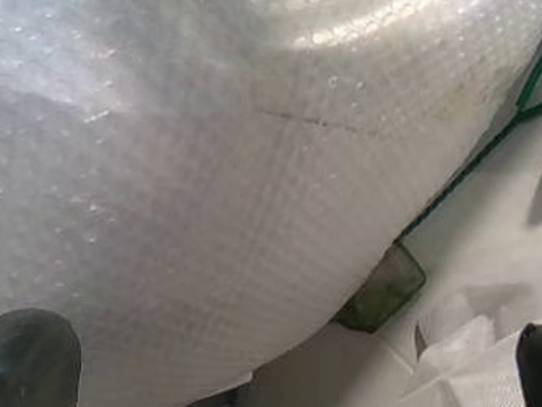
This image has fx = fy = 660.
<question>what is distance of the spot at x=297, y=73 to the camera
I need it in centimetres. A rough figure will do. Return JSON.</question>
<answer>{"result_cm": 27}</answer>
<question>what is distance of the spot at x=240, y=5 to the camera
I need it in centimetres. A rough figure will do. Return JSON.</question>
<answer>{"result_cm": 25}</answer>
<question>what is distance of the spot at x=511, y=240 to the camera
I need it in centimetres. A rough figure will do. Return JSON.</question>
<answer>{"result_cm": 51}</answer>
<question>what is distance of the spot at x=417, y=44 to the camera
I need it in centimetres. A rough figure will do. Return JSON.</question>
<answer>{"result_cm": 31}</answer>
<question>what is distance of the spot at x=536, y=137 to the camera
I need it in centimetres. A rough figure will do. Return JSON.</question>
<answer>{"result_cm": 49}</answer>
<question>what is distance of the spot at x=377, y=389 to the camera
I need it in centimetres. A rough figure will do. Return JSON.</question>
<answer>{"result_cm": 58}</answer>
<question>What's the depth to the spot at x=205, y=23, in centimetres? A rough figure will do. Return JSON.</question>
<answer>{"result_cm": 23}</answer>
<question>Based on this photo, what's the distance between the spot at x=417, y=44 and the spot at x=240, y=5, in centimetres? A rough figure will do. Return JSON.</question>
<answer>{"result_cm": 10}</answer>
